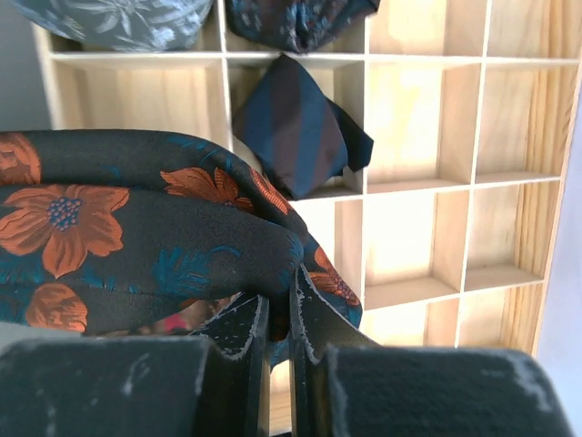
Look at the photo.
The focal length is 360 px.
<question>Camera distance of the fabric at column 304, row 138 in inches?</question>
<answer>The distance between the lens and the fabric at column 304, row 138 is 9.6 inches.</answer>
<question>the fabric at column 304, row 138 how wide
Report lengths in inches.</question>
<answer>A grasp on the fabric at column 304, row 138 requires a jaw opening of about 3.5 inches.</answer>
